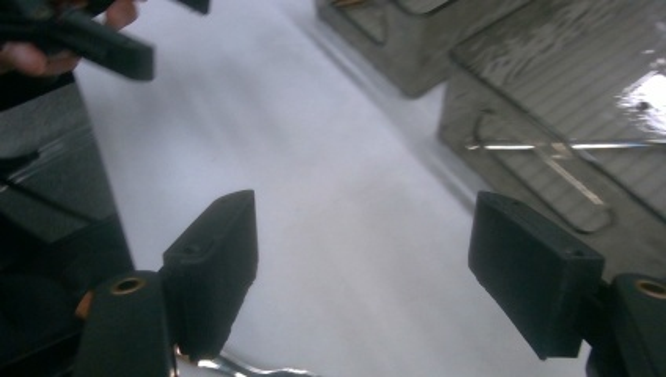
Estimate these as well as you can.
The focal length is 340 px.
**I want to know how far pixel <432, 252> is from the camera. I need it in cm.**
The camera is 22 cm from pixel <432, 252>.

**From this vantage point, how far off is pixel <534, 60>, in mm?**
About 270 mm from the camera.

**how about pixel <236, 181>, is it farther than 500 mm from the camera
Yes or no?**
No

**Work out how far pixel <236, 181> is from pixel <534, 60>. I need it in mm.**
approx 254 mm

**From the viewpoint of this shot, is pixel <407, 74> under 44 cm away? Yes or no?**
Yes

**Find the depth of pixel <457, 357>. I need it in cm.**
Somewhere near 19 cm.

